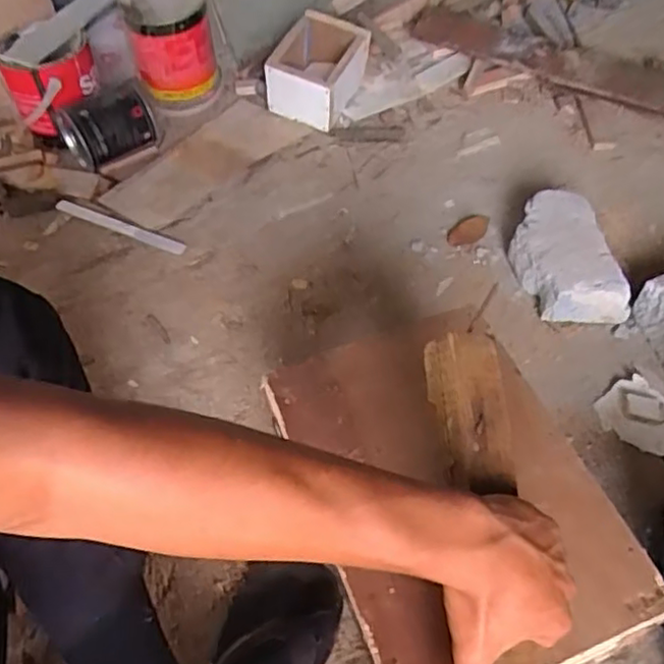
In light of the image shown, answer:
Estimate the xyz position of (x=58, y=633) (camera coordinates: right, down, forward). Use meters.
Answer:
(-0.221, 0.244, 0.543)

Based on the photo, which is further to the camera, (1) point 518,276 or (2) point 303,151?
(2) point 303,151

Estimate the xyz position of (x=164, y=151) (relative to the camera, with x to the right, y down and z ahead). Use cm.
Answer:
(-29.0, -31.3, 117.0)

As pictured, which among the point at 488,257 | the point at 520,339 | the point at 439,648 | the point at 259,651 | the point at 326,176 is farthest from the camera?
the point at 326,176

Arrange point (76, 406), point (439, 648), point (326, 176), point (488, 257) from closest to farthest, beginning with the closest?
point (76, 406) → point (439, 648) → point (488, 257) → point (326, 176)

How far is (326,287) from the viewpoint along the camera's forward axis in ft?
3.268

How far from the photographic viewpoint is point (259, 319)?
0.959 m

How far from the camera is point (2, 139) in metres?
1.202

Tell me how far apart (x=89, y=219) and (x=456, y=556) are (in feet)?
2.897

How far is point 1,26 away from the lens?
1.107 m

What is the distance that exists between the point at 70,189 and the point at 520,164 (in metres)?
0.754

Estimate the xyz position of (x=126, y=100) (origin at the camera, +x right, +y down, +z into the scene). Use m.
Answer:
(-0.338, -0.382, 1.116)

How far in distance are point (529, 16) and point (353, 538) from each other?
4.574 ft

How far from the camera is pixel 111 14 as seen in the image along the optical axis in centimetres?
126.8

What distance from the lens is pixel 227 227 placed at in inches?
42.59

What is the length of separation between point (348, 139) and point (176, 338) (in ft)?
1.659

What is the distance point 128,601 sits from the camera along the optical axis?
0.563 metres

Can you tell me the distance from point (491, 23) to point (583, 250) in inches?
30.85

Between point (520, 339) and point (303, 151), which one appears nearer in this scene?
point (520, 339)

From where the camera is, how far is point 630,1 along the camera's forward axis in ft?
4.797

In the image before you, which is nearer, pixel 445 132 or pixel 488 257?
pixel 488 257

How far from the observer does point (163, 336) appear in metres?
0.906

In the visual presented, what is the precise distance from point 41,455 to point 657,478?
0.714 m
